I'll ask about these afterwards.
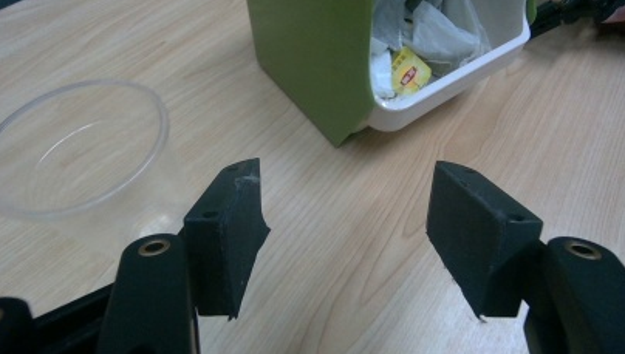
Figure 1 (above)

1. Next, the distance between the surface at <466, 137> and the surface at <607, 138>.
10.5 cm
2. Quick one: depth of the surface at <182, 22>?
34.1 cm
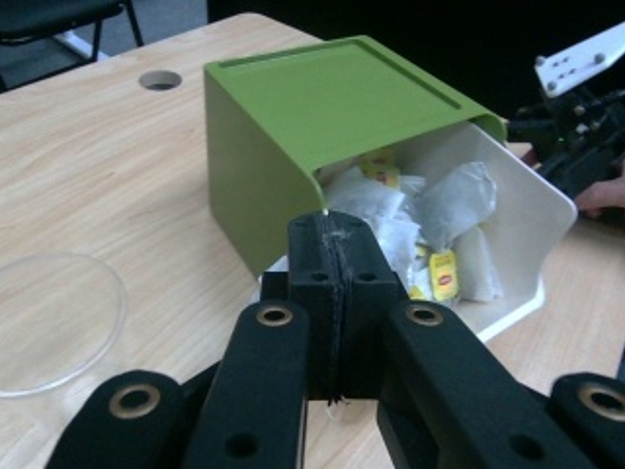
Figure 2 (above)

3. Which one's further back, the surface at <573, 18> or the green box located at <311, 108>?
The surface at <573, 18>
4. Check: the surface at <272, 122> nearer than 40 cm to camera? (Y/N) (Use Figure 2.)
Y
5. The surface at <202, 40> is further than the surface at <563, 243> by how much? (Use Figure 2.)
18.6 cm
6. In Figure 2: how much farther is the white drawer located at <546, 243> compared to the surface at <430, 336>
19.0 cm
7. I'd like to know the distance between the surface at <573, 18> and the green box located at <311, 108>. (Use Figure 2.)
70.8 cm
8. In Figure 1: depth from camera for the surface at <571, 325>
5.4 cm
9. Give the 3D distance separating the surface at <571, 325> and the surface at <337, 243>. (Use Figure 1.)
15.4 cm
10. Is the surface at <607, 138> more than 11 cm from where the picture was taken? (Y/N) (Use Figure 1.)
Y
